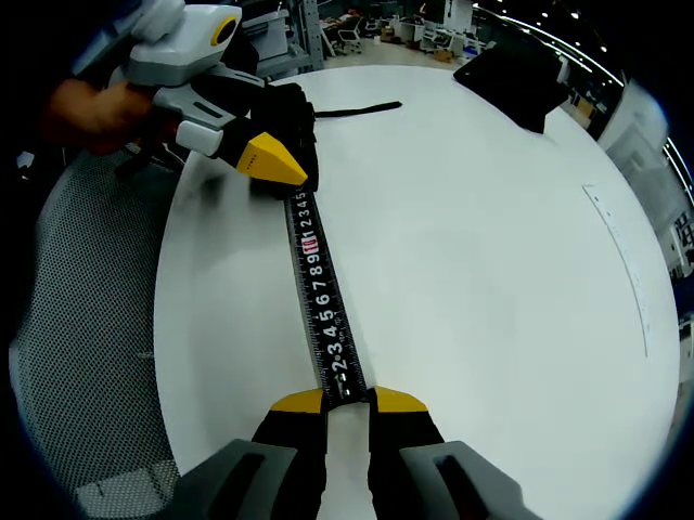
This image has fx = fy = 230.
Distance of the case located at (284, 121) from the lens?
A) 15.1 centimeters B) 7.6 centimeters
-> A
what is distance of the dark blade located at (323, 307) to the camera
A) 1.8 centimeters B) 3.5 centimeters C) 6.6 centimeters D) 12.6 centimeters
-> D
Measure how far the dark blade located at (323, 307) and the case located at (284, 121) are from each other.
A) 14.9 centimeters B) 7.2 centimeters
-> A
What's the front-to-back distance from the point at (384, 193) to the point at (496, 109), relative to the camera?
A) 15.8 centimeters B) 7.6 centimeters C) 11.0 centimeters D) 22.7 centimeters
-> B
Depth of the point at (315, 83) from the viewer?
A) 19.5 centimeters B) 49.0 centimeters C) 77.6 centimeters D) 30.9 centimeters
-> D
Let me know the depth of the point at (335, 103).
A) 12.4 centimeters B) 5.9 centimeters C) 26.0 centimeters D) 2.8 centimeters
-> C
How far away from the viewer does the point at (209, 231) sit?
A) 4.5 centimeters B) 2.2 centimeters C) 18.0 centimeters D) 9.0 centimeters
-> C
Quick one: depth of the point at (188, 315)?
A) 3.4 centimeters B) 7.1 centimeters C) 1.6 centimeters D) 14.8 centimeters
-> D
